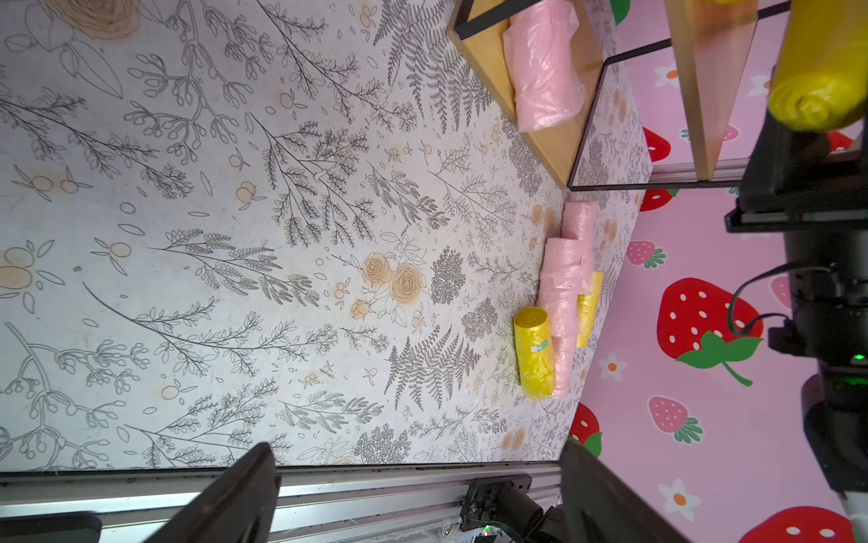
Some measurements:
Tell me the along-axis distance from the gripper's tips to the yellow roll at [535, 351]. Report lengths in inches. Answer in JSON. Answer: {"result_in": 11.1}
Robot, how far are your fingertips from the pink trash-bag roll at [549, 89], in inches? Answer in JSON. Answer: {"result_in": 13.8}
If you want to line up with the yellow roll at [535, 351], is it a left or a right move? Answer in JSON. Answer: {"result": "right"}
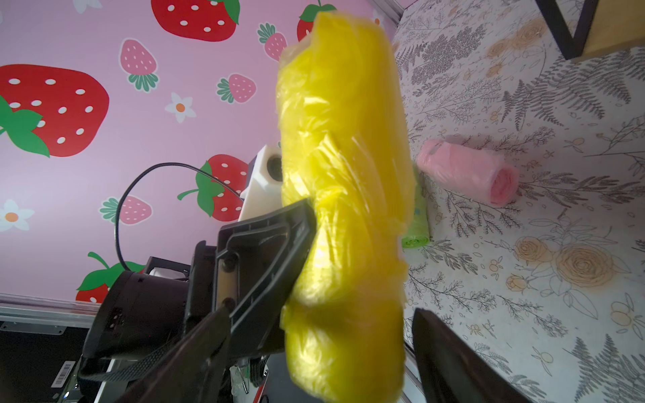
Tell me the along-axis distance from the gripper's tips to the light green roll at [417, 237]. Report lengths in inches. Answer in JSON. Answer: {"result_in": 8.9}
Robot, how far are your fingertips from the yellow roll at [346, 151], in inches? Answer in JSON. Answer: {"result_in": 2.7}
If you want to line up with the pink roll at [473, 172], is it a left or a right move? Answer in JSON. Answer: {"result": "right"}
